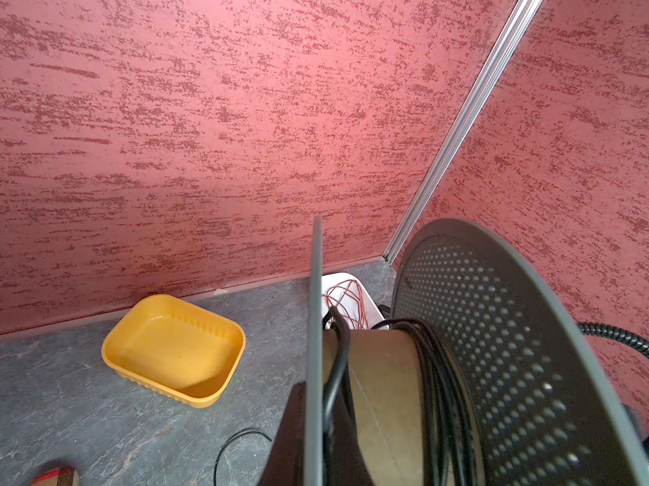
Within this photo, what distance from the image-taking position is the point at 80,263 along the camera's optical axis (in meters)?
0.509

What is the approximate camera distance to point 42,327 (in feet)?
1.761

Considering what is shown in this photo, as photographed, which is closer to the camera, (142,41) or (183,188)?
(142,41)

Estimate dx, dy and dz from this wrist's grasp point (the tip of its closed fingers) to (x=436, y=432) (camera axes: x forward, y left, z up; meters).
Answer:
(0.009, -0.046, -0.015)

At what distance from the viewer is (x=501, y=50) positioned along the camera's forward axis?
0.666 meters

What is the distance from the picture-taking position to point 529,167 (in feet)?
2.201

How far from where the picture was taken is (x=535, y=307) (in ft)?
0.261

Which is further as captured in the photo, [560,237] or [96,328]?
[560,237]

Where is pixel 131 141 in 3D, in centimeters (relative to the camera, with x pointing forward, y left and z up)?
(41.7, 30.4, 14.9)

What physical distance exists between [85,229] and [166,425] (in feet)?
1.191

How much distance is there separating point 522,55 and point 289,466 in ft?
2.906

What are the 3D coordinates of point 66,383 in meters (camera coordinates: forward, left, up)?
(0.487, 0.476, -0.243)

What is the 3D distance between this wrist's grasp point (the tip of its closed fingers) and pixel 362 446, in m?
0.026

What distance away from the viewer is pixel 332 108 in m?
0.550

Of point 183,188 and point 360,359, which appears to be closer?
point 360,359

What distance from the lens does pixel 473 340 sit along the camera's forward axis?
10.7 centimetres

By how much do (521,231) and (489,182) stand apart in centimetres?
14.4

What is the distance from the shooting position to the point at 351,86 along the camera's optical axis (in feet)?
1.767

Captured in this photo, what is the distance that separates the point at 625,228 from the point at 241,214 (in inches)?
30.48

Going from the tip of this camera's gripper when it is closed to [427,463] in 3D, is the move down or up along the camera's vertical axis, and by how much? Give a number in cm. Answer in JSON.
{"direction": "down", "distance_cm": 2.3}

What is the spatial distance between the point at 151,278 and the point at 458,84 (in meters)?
0.852

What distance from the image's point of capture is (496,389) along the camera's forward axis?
0.310ft

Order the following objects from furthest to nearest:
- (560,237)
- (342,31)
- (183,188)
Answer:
(560,237), (183,188), (342,31)

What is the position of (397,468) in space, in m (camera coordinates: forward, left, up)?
(0.098, -0.026, -0.074)

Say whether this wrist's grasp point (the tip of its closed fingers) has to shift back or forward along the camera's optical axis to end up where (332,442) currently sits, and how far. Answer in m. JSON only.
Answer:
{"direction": "back", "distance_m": 0.026}

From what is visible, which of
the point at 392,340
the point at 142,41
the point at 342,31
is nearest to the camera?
the point at 392,340

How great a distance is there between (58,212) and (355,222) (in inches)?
26.44
